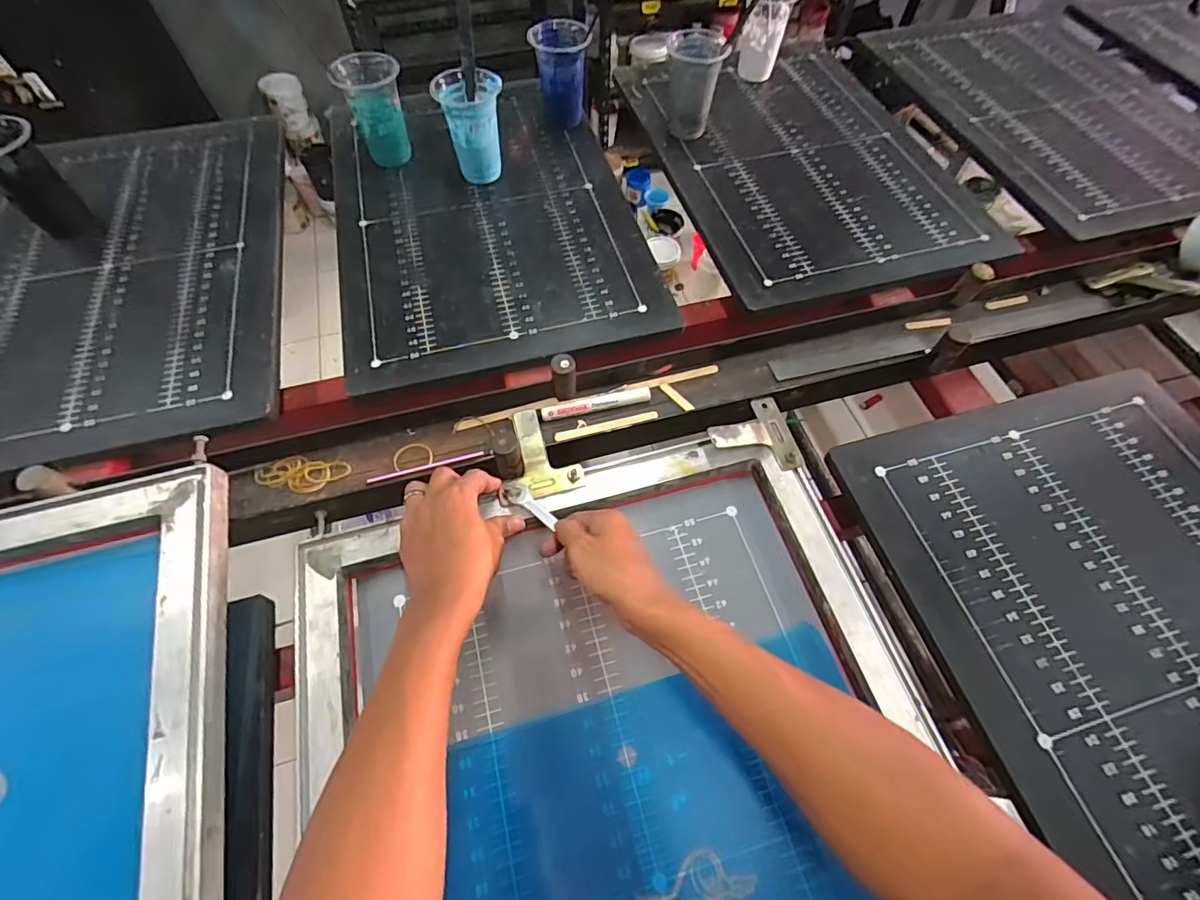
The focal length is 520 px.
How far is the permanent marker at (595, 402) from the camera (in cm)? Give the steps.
Edges: (540, 414), (651, 392)
Physical size parallel to the image plane ≈ 12.0 cm
Size in the image = √((651 − 540)² + (414 − 392)²) = 113 px
Distance = focal length × physical size / size in the image = 520 × 12.0 / 113 = 55.2 cm
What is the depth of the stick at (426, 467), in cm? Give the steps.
Edges: (367, 483), (485, 454)
Physical size parallel to the image plane ≈ 12.3 cm
Size in the image = √((485 − 367)² + (483 − 454)²) = 122 px
Distance = focal length × physical size / size in the image = 520 × 12.3 / 122 = 52.4 cm
